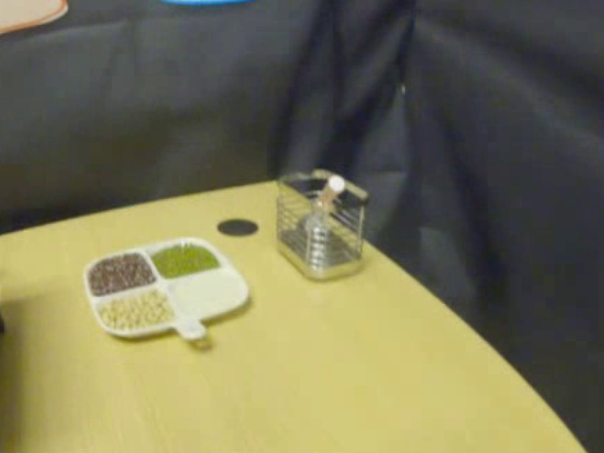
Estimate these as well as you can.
What's the distance between the spot at <293, 24> and the divided dish near <167, 286>? In centimetres, please. It may not be in the frame, in which case answer "absent".
=> 50.5
